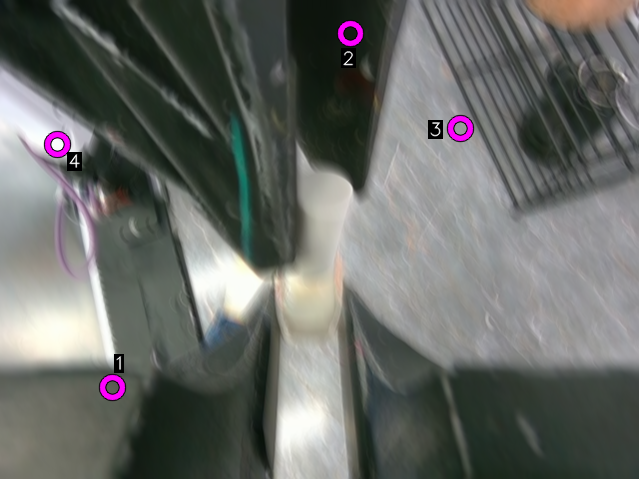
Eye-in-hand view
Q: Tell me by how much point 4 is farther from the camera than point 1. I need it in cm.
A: 36.3 centimetres.
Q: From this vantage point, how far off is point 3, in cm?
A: 54.1 centimetres.
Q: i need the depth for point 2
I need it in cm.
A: 8.9 centimetres.
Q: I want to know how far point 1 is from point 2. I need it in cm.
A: 8.6 centimetres.
